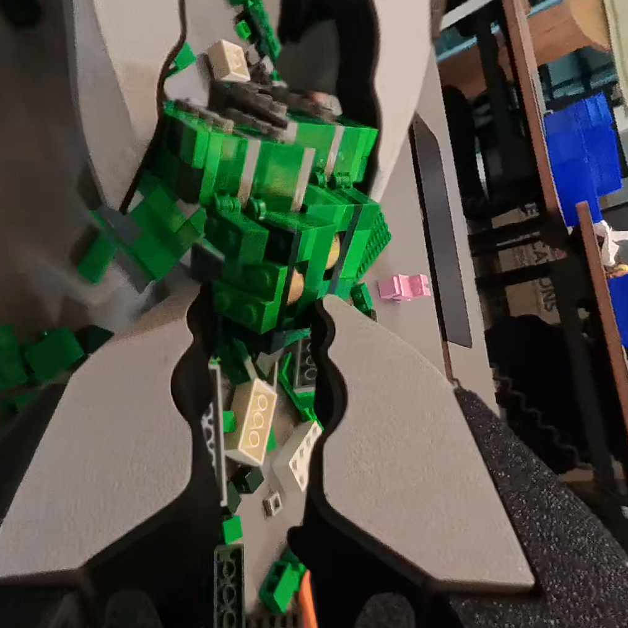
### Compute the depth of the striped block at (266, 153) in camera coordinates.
11.9 centimeters or so.

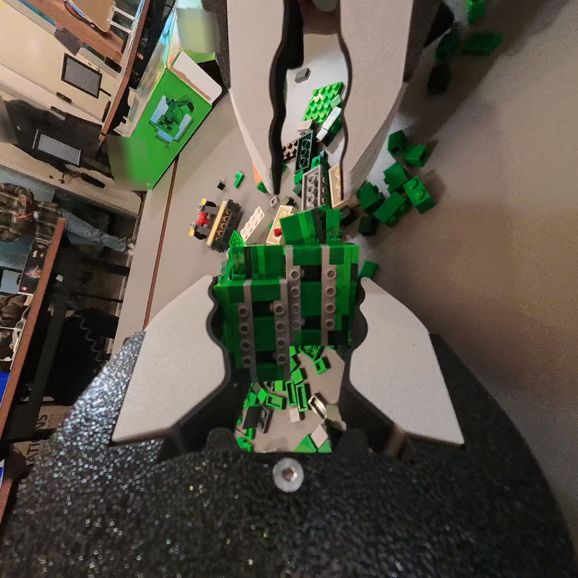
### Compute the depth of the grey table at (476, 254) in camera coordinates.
11.8 centimeters or so.

